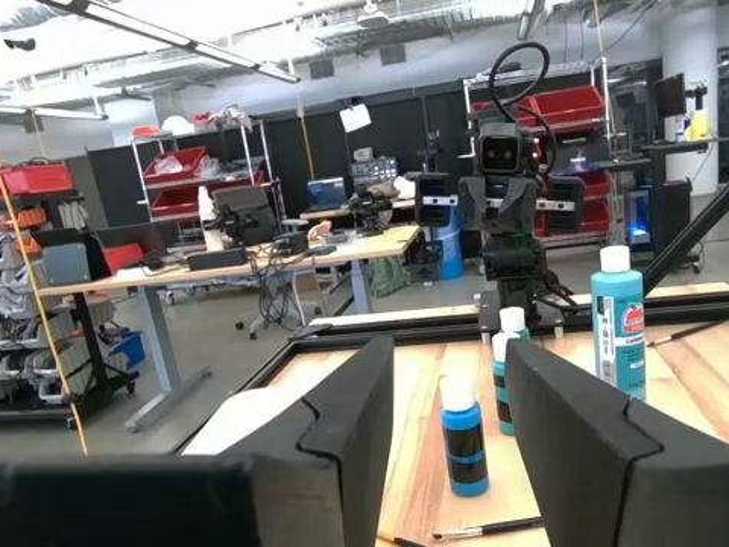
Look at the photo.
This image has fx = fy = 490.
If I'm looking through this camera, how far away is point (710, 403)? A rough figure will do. About 0.5 metres from the camera.
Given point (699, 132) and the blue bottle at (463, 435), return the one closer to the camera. The blue bottle at (463, 435), it seems.
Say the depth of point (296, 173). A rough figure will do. It's 4.9 metres away.
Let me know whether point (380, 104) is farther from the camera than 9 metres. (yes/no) No
